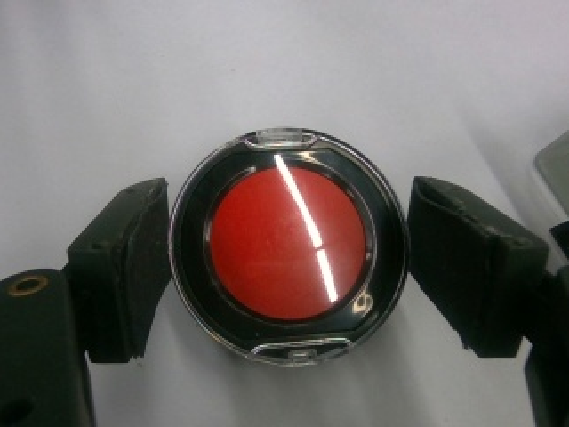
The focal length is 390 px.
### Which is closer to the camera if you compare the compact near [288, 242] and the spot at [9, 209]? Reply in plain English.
The nearer to the camera, of the compact near [288, 242] and the spot at [9, 209], is the compact near [288, 242].

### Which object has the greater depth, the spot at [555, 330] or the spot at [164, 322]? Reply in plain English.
Out of the spot at [555, 330] and the spot at [164, 322], the one further from the camera is the spot at [164, 322].

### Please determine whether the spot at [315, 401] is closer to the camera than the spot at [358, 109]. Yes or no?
Yes.

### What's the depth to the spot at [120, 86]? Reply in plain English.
The z-distance from the camera to the spot at [120, 86] is 13.7 centimetres.

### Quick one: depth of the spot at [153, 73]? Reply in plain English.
The distance between the lens and the spot at [153, 73] is 14.0 centimetres.

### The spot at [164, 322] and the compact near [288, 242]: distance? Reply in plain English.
The compact near [288, 242] lies at a distance from the spot at [164, 322] of about 4.8 centimetres.

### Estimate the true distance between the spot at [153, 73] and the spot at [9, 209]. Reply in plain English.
The real-world distance between the spot at [153, 73] and the spot at [9, 209] is approximately 6.8 centimetres.

